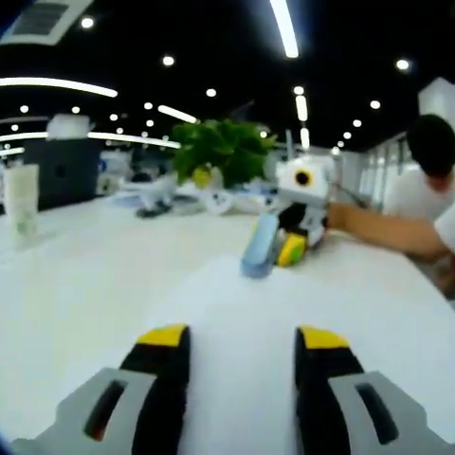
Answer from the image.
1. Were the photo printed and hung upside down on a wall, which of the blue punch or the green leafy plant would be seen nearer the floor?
the green leafy plant
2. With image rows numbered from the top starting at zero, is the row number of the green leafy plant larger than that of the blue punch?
no
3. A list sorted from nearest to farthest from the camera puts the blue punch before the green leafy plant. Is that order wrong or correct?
correct
